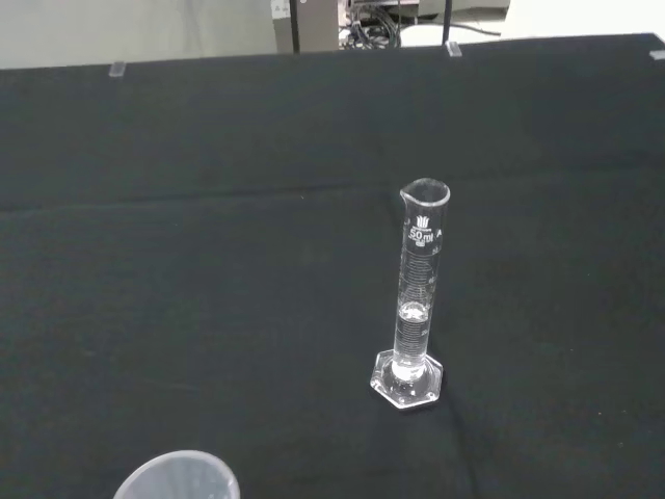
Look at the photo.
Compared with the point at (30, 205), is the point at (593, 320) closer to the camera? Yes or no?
Yes.
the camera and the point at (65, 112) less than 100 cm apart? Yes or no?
Yes.
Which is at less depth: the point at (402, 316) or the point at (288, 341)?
The point at (402, 316).
